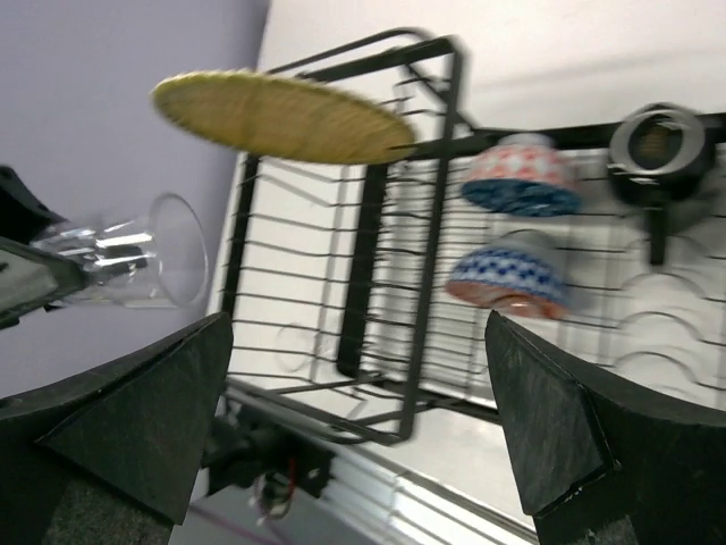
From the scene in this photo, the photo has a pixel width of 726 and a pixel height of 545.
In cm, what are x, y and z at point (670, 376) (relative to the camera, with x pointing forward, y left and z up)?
(38.9, -26.3, -9.3)

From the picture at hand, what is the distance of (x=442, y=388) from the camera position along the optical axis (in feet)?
1.708

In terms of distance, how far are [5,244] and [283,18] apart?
0.746 meters

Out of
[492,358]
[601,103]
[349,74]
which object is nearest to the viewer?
[492,358]

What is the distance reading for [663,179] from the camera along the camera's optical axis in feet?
1.002

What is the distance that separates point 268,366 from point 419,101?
1.504ft

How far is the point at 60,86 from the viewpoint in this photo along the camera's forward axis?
0.639m

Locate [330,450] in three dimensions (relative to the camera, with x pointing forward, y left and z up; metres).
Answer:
(0.615, 0.057, -0.248)

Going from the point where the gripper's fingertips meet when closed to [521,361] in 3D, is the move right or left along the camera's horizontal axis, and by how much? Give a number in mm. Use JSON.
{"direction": "right", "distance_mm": 43}

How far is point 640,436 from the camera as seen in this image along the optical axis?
0.206ft

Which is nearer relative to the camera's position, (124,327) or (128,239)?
(128,239)

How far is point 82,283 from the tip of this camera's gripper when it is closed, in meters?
0.160

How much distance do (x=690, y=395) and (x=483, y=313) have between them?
0.200 meters

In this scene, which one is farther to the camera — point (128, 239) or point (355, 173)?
point (355, 173)

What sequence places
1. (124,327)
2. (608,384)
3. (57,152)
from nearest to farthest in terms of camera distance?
(608,384)
(57,152)
(124,327)

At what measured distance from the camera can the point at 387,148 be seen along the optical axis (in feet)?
1.100

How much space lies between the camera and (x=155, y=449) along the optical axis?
10.0 centimetres

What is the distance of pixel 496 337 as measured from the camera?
0.137 m

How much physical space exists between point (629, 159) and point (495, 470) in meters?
0.340

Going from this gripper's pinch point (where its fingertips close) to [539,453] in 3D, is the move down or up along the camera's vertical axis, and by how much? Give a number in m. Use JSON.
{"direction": "down", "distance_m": 0.023}

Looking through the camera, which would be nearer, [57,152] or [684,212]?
[684,212]

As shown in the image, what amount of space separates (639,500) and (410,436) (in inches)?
8.88

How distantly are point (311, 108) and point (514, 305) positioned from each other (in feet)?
0.937

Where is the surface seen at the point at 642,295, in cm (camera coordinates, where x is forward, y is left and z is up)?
(40.9, -25.0, -2.3)

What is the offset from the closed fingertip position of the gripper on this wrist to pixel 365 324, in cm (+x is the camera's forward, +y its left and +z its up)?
(42.8, 0.3, -5.1)

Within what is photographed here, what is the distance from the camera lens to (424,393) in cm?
52.2

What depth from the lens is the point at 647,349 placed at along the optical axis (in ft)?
1.317
